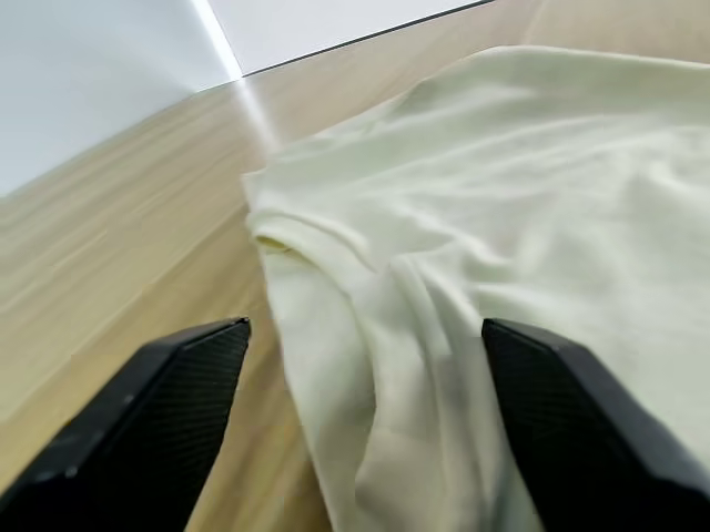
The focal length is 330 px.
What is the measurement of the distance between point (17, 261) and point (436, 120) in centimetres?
38.6

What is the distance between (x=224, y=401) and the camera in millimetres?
87

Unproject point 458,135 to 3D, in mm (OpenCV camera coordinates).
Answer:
(59, -92, 202)

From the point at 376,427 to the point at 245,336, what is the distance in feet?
0.152

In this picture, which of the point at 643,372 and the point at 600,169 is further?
the point at 600,169

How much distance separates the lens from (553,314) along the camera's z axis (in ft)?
0.375

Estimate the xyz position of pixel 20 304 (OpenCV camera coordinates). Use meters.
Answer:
(-0.245, 0.012, 0.240)

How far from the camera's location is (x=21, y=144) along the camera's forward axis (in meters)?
0.503

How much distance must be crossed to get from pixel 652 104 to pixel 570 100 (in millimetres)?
40

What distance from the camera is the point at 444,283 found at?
12.5cm

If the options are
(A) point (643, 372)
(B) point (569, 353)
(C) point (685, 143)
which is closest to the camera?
(B) point (569, 353)

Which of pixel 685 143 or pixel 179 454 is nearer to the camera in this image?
pixel 179 454

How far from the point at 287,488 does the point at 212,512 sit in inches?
1.02

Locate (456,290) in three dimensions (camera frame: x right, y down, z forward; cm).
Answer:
(3.5, 0.1, 12.1)

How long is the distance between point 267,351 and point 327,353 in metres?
0.029

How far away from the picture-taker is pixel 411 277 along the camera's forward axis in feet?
0.428

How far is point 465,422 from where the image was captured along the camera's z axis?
9.6 centimetres

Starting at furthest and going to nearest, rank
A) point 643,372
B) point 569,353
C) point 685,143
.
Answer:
point 685,143, point 643,372, point 569,353

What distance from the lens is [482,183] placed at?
0.553ft

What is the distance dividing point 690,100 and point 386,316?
0.202 metres

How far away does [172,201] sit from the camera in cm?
30.2

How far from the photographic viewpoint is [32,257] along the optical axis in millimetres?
300

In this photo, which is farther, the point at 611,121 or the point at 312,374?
the point at 611,121
